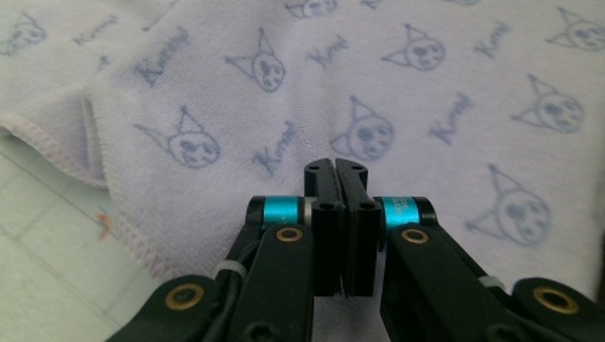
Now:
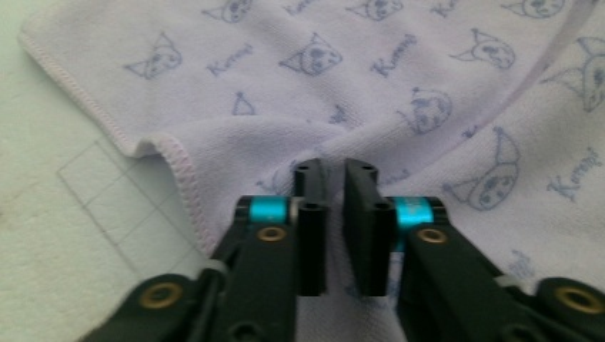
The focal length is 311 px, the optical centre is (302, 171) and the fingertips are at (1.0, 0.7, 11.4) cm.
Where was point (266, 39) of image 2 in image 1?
[130, 9]
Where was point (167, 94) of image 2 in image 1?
[30, 66]
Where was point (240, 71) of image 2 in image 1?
[105, 40]
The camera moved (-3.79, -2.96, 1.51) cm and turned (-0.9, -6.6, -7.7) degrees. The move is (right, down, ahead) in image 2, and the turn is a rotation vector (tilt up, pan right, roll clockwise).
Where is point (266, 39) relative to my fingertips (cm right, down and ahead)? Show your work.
Match in image 1: (130, 9)
Lens distortion: small
Without the rotation = (130, 9) rotated by (0.9, 6.6, 7.7) degrees = (195, -7)
Parallax in x = 195 − 266 = -71 px
Pixels from centre = 195 − 302 = -107 px
Depth = (focal length × move right − pixels from centre × move ahead) / parallax = (311 × (-3.79) − (-107) × 1.51) / (-71) = (-1178.69 − (-161.57)) / (-71) = -1017.12 / (-71) = 14.3 cm
Right of the camera = (x − centre x) × depth / focal length = (266 − 302) × 14.3 / 311 = -1.7 cm
Down from the camera = (y − centre y) × depth / focal length = (39 − 171) × 14.3 / 311 = -6.1 cm
Offset = (right, down, depth) − fingertips = (-1.7, -6.1, 14.3) − (1.0, 0.7, 11.4) = (-2.7, -6.8, 2.9) cm
Between the fingers? no
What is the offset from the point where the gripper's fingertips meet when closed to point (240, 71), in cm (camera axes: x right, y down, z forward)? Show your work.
Match in image 1: (105, 40)
Lens distortion: small
Without the rotation = (105, 40) rotated by (0.9, 6.6, 7.7) degrees = (169, 21)
Parallax in x = 169 − 240 = -71 px
Pixels from centre = 169 − 302 = -133 px
Depth = (focal length × move right − pixels from centre × move ahead) / parallax = (311 × (-3.79) − (-133) × 1.51) / (-71) = (-1178.69 − (-200.83)) / (-71) = -977.86 / (-71) = 13.8 cm
Right of the camera = (x − centre x) × depth / focal length = (240 − 302) × 13.8 / 311 = -2.8 cm
Down from the camera = (y − centre y) × depth / focal length = (71 − 171) × 13.8 / 311 = -4.4 cm
Offset = (right, down, depth) − fingertips = (-2.8, -4.4, 13.8) − (1.0, 0.7, 11.4) = (-3.8, -5.1, 2.4) cm
Between the fingers? no
